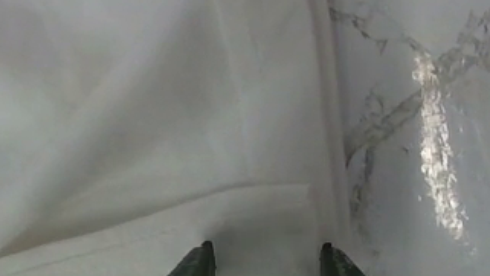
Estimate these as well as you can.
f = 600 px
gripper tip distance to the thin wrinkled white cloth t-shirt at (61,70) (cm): 7.1
